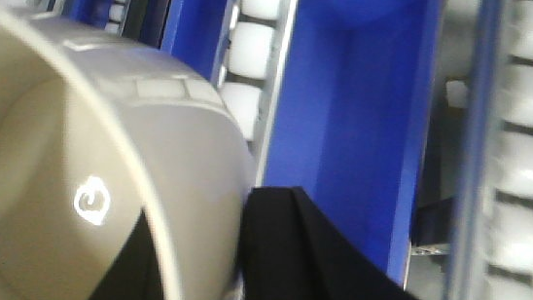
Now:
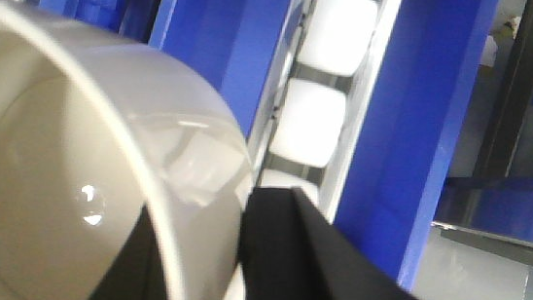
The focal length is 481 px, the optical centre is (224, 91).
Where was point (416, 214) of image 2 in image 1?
[393, 229]
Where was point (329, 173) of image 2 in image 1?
[257, 143]
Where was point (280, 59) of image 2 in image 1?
[220, 73]
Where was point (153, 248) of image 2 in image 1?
on the gripper
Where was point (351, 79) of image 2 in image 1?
[266, 80]
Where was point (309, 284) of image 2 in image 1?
on the gripper
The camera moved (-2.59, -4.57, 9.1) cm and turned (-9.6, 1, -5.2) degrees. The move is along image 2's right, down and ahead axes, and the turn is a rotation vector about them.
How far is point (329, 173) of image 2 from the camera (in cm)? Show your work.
Same point in image 1: (257, 143)
Lens distortion: small
Without the rotation = (257, 143) rotated by (9.6, -1, 5.2) degrees = (247, 65)
Disparity in y = 65 − 173 = -108 px
Pixels from centre = 65 − 91 = -26 px
Depth = (focal length × move down − pixels from centre × move ahead) ÷ disparity = (481 × (-4.57) − (-26) × 9.1) ÷ (-108) = (-2198.17 − (-236.6)) ÷ (-108) = -1961.57 ÷ (-108) = 18.2 cm
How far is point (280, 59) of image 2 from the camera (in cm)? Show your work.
Same point in image 1: (220, 73)
Lens distortion: small
Without the rotation = (220, 73) rotated by (9.6, -1, 5.2) degrees = (217, -10)
Disparity in y = -10 − 59 = -69 px
Pixels from centre = -10 − 91 = -101 px
Depth = (focal length × move down − pixels from centre × move ahead) ÷ disparity = (481 × (-4.57) − (-101) × 9.1) ÷ (-69) = (-2198.17 − (-919.1)) ÷ (-69) = -1279.07 ÷ (-69) = 18.5 cm
